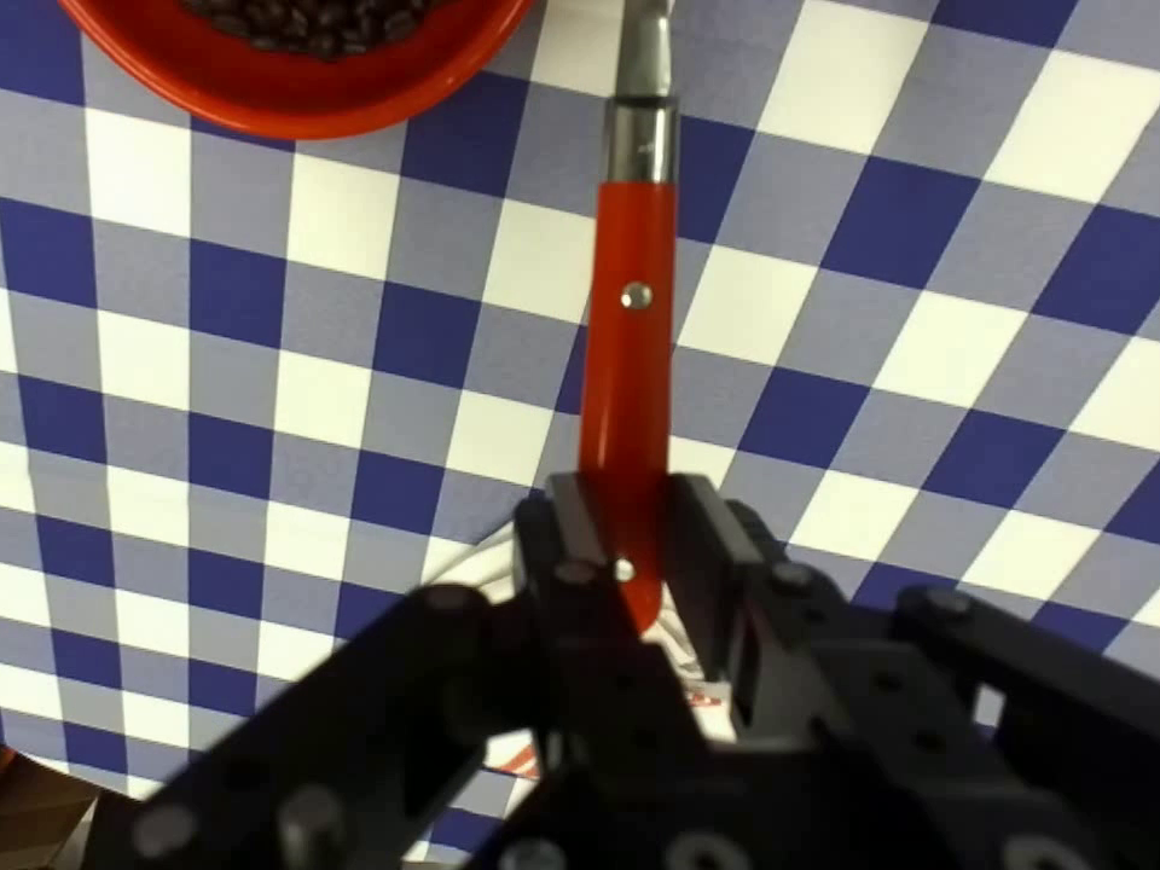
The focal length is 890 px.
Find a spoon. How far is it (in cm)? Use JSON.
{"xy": [631, 328], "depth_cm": 15.9}
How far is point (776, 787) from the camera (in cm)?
9.0
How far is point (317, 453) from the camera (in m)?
0.416
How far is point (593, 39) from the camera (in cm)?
30.0
